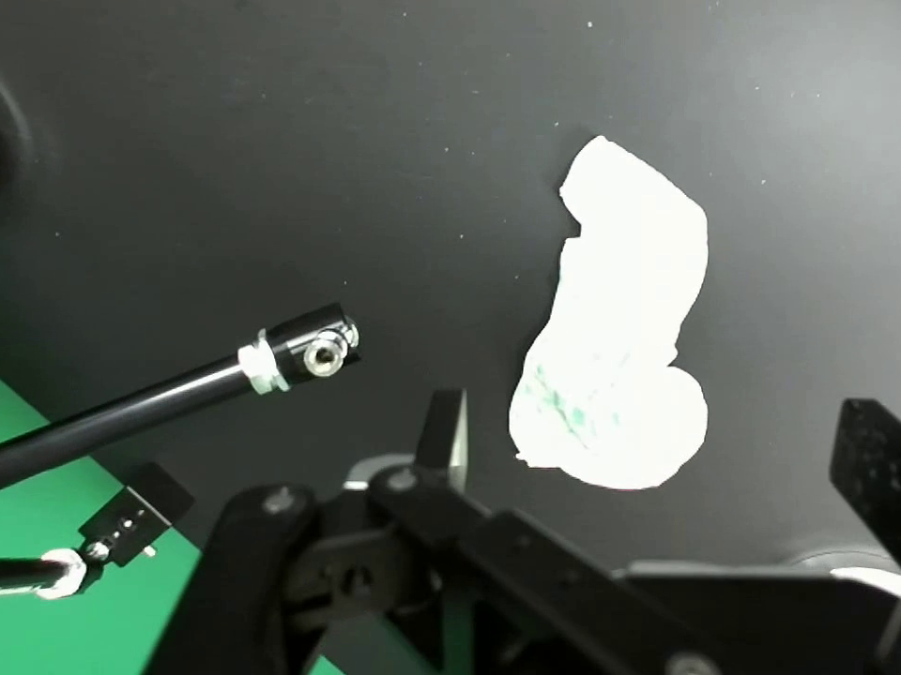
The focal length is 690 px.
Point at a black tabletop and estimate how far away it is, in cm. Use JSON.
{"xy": [230, 188], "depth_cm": 45.8}
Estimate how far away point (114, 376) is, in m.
0.51
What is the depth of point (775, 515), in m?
0.51
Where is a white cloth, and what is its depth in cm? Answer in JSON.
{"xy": [619, 314], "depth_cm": 46.6}
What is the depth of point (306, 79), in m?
0.43
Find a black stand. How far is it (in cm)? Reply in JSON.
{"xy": [141, 408], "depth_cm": 31.6}
